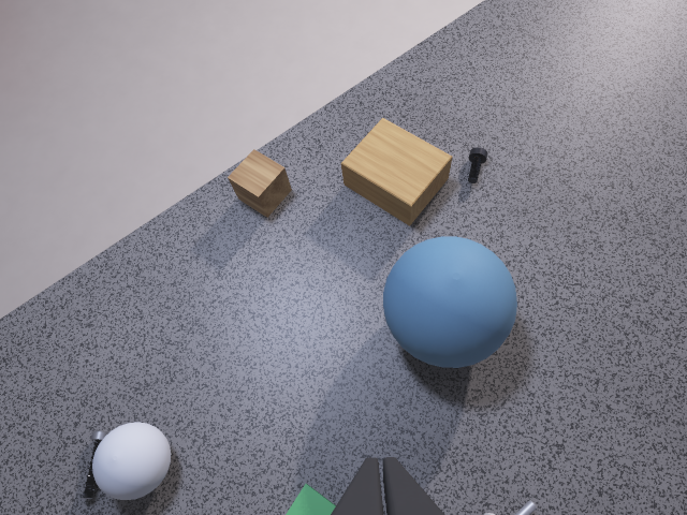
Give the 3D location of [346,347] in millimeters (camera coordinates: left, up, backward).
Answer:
(-2, -51, -286)

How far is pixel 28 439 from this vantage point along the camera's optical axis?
278 mm

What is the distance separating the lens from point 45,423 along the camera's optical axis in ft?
0.922

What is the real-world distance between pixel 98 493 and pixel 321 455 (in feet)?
0.390

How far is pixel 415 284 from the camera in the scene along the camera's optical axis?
0.232 meters

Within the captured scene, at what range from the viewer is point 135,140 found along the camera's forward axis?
59.34 inches

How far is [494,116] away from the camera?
1.132ft

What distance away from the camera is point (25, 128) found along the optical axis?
1563 mm

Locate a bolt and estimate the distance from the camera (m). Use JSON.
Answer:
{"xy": [89, 480], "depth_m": 0.260}

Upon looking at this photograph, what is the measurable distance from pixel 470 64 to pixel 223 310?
0.247m

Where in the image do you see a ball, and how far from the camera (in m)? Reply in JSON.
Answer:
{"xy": [450, 302], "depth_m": 0.224}

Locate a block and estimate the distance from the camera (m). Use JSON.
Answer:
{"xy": [396, 171], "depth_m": 0.302}

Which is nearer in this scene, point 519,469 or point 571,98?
point 519,469

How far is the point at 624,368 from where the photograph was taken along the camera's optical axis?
0.881 feet

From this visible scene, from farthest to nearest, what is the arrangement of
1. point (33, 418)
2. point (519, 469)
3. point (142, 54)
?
point (142, 54), point (33, 418), point (519, 469)

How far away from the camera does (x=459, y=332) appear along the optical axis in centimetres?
22.6

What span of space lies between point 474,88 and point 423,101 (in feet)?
0.125

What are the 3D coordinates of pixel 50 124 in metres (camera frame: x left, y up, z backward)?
(0.908, 0.411, -1.560)

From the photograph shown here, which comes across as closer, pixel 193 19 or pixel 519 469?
pixel 519 469

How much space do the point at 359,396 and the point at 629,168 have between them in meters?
0.222
